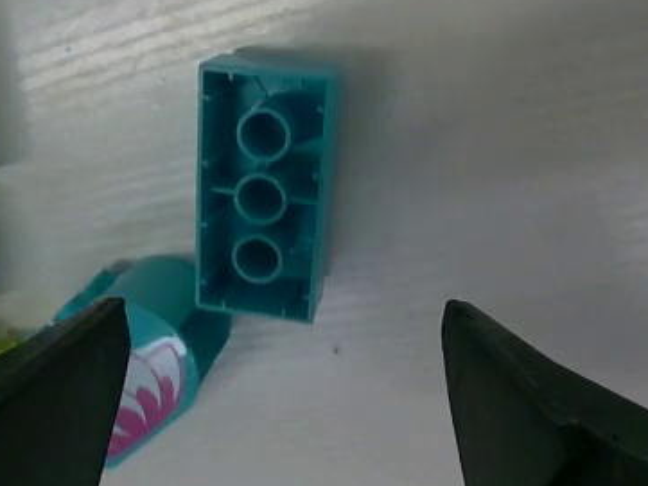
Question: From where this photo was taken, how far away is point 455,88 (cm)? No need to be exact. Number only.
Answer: 17

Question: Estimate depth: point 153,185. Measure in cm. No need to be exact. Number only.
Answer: 20

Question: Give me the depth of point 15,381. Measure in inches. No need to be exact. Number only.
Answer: 4

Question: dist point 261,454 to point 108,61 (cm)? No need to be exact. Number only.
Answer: 13

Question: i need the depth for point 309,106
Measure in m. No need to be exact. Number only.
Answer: 0.17

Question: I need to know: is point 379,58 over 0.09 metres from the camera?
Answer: Yes.

